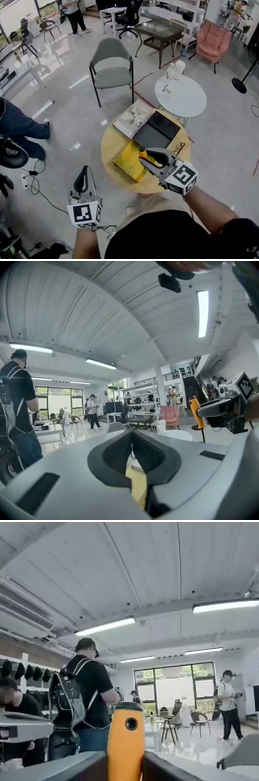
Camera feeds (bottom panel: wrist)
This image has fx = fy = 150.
<question>What distance is the point at (14, 663) from the camera at? A rough figure will do. Write numbers in words.</question>
<answer>One hundred ninety-nine centimetres</answer>
<question>What distance is the point at (52, 581) from the camera at? A rough figure will do. Write numbers in words.</question>
<answer>Two hundred nine centimetres</answer>
<question>What distance is the point at (130, 597) from the camera at? A rough figure will do. Write numbers in words.</question>
<answer>Two hundred sixty-six centimetres</answer>
<question>What distance is the point at (148, 611) from the camera at? A rough figure will do. Write numbers in words.</question>
<answer>Two hundred eighty-seven centimetres</answer>
<question>What distance is the point at (45, 569) from the camera at? A rough figure will do. Write numbers in words.</question>
<answer>One hundred eighty-four centimetres</answer>
